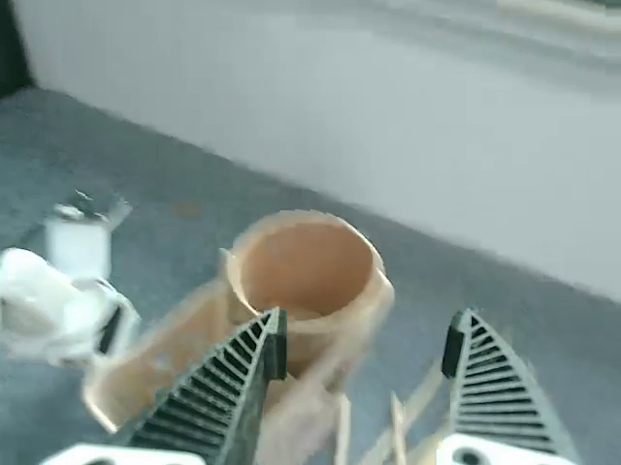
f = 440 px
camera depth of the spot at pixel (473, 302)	45.1 centimeters
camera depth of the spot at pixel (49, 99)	66.8 centimeters
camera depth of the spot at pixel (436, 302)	44.6 centimeters
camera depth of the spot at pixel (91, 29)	58.3 centimeters
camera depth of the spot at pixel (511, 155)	43.5 centimeters
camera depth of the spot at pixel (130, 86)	61.4 centimeters
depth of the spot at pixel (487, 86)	40.4 centimeters
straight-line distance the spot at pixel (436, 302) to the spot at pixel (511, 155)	16.5 centimeters
